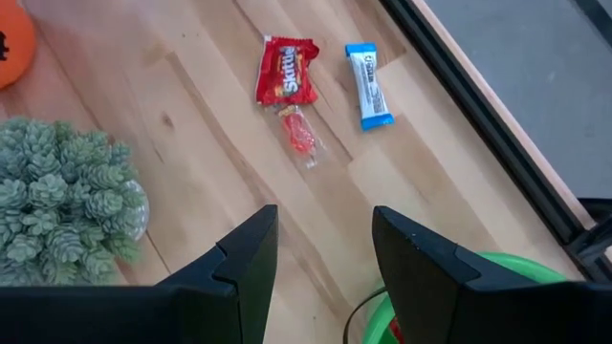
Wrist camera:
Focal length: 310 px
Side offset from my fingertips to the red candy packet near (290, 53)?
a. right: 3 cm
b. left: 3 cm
b

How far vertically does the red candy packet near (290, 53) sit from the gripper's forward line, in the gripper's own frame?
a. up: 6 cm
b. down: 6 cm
a

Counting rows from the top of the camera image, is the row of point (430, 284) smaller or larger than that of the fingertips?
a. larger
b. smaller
a

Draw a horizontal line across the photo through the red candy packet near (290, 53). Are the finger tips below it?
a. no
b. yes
b

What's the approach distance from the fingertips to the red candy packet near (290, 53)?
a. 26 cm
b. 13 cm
a

